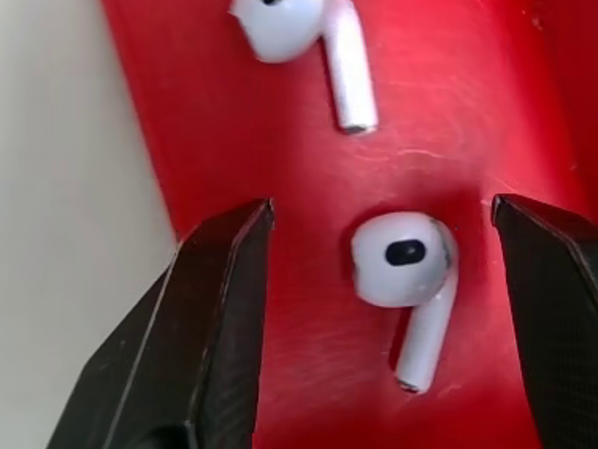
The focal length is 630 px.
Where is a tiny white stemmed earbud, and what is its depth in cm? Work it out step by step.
Pixel: (405, 249)
Edge pixels: (405, 213), (405, 387)
Apparent span = 387 − 213 = 174 px
True span ≈ 3.0 cm
Depth = focal length × true span ÷ apparent span = 630 × 3.0 ÷ 174 = 10.9 cm
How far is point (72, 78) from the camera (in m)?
0.108
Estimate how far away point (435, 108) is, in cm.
11.2
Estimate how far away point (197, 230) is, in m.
0.081
